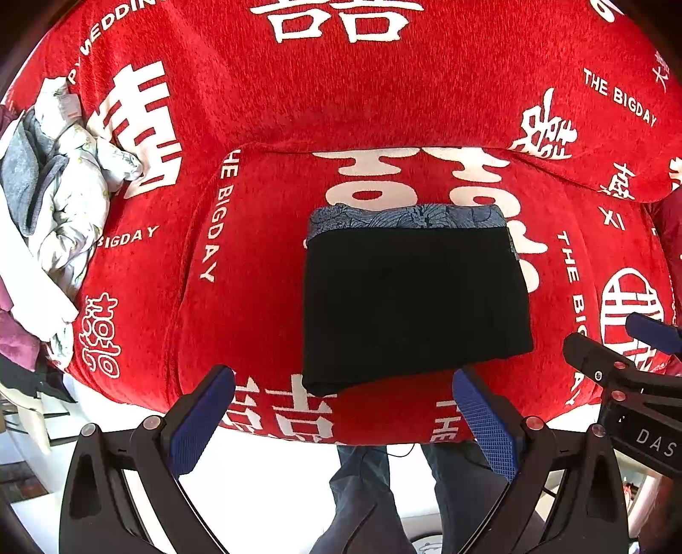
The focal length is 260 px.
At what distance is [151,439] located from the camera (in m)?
0.059

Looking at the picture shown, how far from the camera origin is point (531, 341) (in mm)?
267

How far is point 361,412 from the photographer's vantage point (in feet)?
1.138

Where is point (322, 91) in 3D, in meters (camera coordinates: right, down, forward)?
(-0.031, -0.325, 0.340)

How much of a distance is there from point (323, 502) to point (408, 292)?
970 millimetres

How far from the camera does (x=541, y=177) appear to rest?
416 millimetres

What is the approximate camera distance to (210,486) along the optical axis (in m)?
0.800

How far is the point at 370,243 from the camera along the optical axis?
11.82 inches

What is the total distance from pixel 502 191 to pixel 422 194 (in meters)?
0.170

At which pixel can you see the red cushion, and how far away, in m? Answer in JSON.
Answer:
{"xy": [256, 298], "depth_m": 0.383}

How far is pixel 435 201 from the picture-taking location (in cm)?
40.1

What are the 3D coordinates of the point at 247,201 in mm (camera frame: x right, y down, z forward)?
(-170, -161, 435)

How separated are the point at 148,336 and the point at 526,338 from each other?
594mm

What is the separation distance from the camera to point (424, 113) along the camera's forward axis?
0.351m

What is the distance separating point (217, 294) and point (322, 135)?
33.2 centimetres

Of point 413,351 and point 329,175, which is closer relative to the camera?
point 413,351

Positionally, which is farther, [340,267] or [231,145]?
[231,145]
